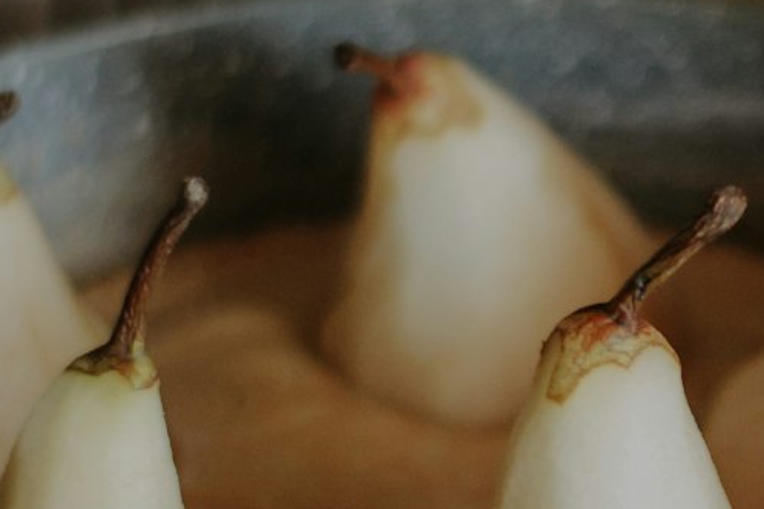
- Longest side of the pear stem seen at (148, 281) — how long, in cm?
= 3
